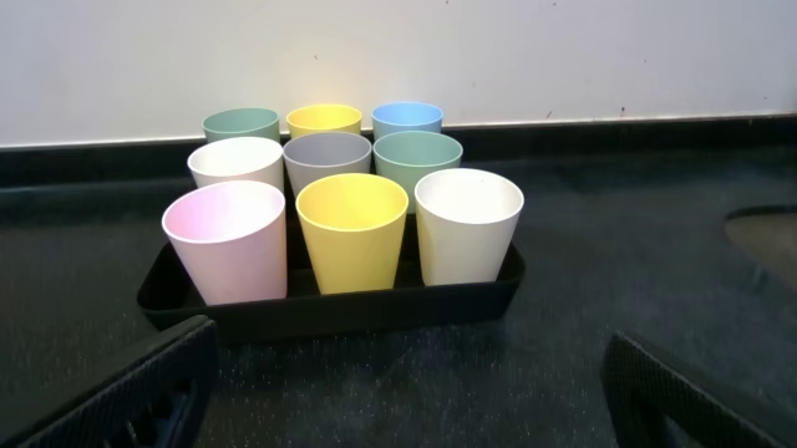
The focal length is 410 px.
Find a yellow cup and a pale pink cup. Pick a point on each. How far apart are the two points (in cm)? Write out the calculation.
Yellow cup: pixel (353, 204), depth ~ 30.5 cm
Pale pink cup: pixel (222, 223), depth ~ 29.0 cm
Gap across the image ~ 9.4 cm
Depth gap = 30.5 - 29.0 = 1.5 cm
Total distance = sqrt(gap across the image**2 + depth gap**2) = sqrt(9.4**2 + 1.5**2) = 9.5 cm
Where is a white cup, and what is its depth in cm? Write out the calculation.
Position in the image: (468, 200)
Edge pixels: (467, 170), (474, 282)
Apparent span = sqrt((474 - 467)**2 + (282 - 170)**2) = 112 px
True span ~ 8.2 cm
Depth = focal length * true span / apparent span = 410 * 8.2 / 112 = 30.0 cm
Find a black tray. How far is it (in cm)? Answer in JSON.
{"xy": [411, 305], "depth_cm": 27.5}
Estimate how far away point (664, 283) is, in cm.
33.3
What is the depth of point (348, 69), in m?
0.444
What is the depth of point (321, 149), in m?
0.374
